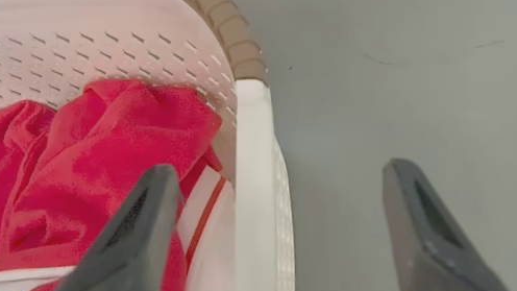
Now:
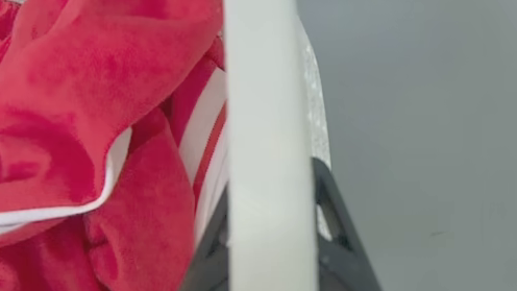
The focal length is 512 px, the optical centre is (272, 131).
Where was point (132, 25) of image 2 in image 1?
moved
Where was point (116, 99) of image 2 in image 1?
moved
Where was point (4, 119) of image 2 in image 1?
moved
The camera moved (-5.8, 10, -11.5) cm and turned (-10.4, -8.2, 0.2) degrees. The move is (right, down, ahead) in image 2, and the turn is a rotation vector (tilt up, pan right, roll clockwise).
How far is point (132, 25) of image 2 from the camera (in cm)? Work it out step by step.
In image 1: it moved, so can't triangulate
Estimated depth ≈ 16.1 cm
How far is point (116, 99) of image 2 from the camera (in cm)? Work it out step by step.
In image 1: it moved, so can't triangulate
Estimated depth ≈ 15.6 cm
